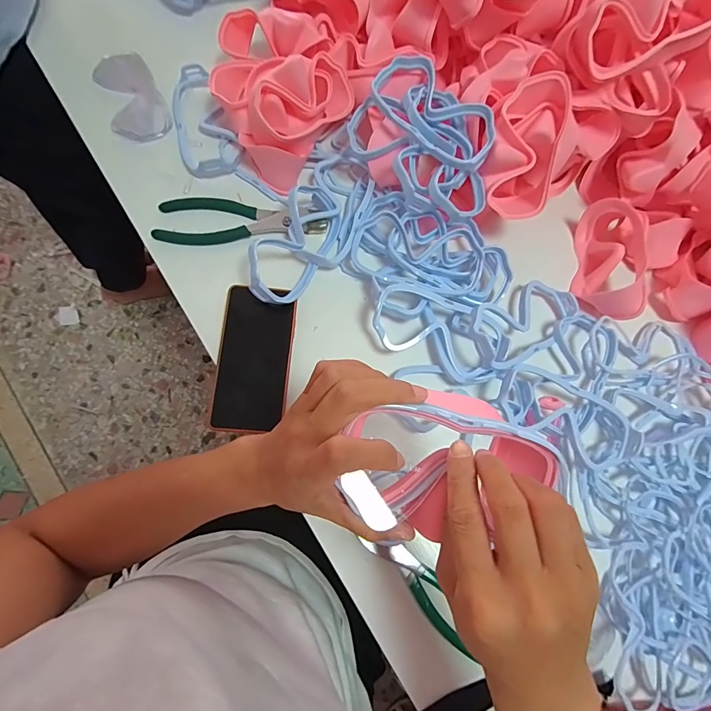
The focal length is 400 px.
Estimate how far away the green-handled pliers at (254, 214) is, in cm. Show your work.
Edge pixels: (151, 231), (325, 230)
Real size across the view ≈ 20.9 cm
Size in the image = √((325 − 151)² + (231 − 230)²) = 174 px
Depth = focal length × real size ÷ size in the image = 400 × 20.9 ÷ 174 = 48.0 cm
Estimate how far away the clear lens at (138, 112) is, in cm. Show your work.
Edge pixels: (115, 54), (149, 142)
Real size across the view ≈ 12.2 cm
Size in the image = √((149 − 115)² + (142 − 54)²) = 94 px
Depth = focal length × real size ÷ size in the image = 400 × 12.2 ÷ 94 = 51.9 cm
